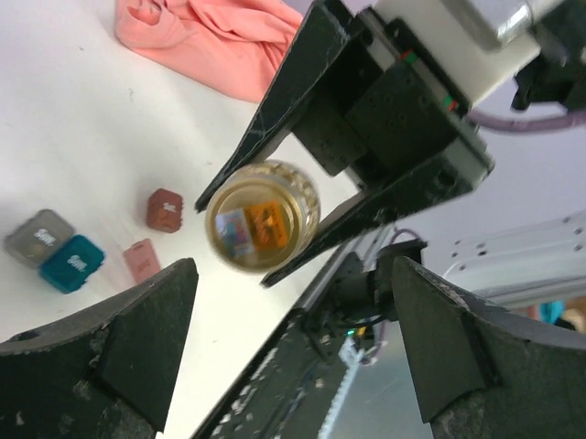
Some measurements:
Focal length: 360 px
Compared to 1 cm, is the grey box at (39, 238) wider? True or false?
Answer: true
